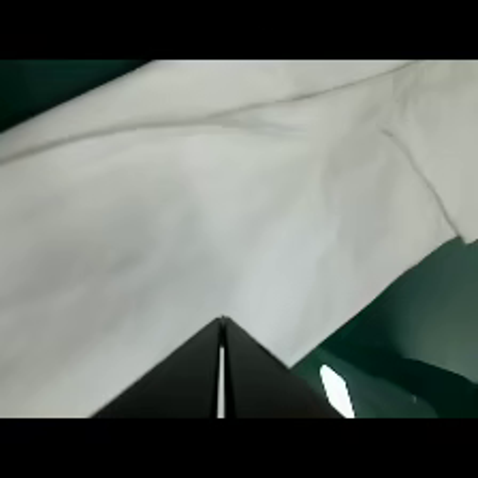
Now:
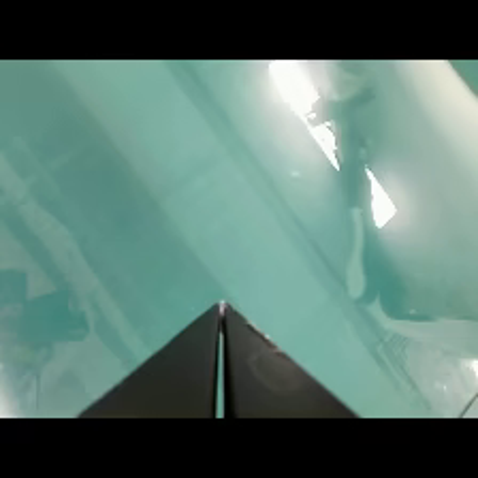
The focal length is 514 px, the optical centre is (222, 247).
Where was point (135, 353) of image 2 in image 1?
[85, 366]
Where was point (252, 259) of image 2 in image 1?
[287, 246]
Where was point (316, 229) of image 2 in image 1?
[368, 224]
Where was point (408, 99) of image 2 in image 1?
out of view
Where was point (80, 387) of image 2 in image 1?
out of view
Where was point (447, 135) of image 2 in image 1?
out of view
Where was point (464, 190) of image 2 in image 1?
out of view
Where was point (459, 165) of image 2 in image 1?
out of view
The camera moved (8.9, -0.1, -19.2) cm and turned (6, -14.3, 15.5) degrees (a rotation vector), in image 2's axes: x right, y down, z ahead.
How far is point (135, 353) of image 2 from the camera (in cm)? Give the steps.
In image 1: (85, 366)
Lens distortion: small
With the camera's turn undone = (85, 366) rotated by (-6, 14.3, -15.5) degrees = (257, 436)
Disparity in x = 257 − 135 = 122 px
Pixels from centre = 257 − 222 = 35 px
Depth = (focal length × move right − pixels from centre × move ahead) ÷ disparity = (514 × 8.9 − 35 × (-19.2)) ÷ 122 = (4574.6 − (-672)) ÷ 122 = 5246.6 ÷ 122 = 43.0 cm
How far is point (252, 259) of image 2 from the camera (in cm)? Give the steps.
In image 1: (287, 246)
Lens distortion: small
With the camera's turn undone = (287, 246) rotated by (-6, 14.3, -15.5) degrees = (428, 265)
Disparity in x = 428 − 252 = 176 px
Pixels from centre = 428 − 222 = 206 px
Depth = (focal length × move right − pixels from centre × move ahead) ÷ disparity = (514 × 8.9 − 206 × (-19.2)) ÷ 176 = (4574.6 − (-3955.2)) ÷ 176 = 8529.8 ÷ 176 = 48.5 cm
